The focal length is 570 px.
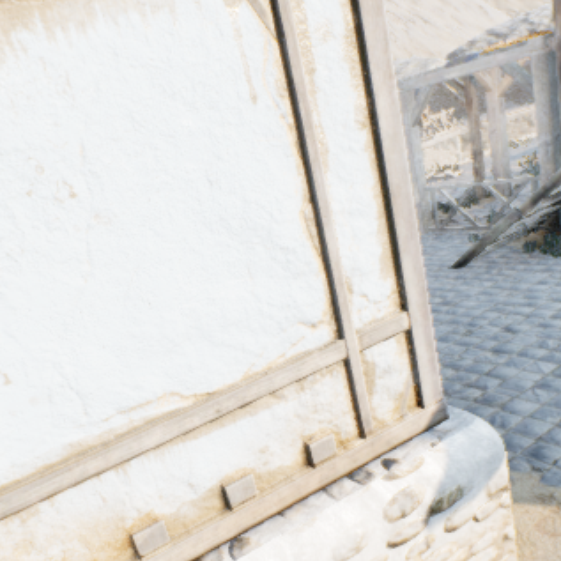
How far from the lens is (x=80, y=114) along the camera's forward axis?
83.7 inches

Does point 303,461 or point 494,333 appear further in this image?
point 494,333

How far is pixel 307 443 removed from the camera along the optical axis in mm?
2797

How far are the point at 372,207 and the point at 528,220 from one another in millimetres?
7057

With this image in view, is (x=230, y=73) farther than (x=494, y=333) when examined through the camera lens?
No

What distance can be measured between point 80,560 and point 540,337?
18.1 feet

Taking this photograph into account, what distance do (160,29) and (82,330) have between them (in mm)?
1211

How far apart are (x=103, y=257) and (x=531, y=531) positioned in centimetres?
320

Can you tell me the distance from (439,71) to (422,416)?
9154mm

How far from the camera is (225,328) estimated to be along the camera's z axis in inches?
99.6

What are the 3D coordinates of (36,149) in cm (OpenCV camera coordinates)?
(-91, -48, 205)

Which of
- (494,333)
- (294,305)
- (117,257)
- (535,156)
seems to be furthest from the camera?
(535,156)

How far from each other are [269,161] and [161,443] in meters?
1.33

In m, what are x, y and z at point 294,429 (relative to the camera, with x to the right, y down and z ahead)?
(0.06, 0.75, 2.78)

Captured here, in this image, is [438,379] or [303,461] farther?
[438,379]

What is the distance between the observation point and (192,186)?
7.83 feet

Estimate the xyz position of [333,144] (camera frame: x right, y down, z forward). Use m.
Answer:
(0.23, -0.61, 2.74)

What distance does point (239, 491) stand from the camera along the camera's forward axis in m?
2.59

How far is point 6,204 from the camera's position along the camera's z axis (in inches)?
78.9

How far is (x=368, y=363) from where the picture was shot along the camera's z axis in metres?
2.99

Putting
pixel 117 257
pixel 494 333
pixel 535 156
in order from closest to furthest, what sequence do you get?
1. pixel 117 257
2. pixel 494 333
3. pixel 535 156

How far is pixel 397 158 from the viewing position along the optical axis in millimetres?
2902

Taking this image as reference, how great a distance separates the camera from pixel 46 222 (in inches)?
82.2
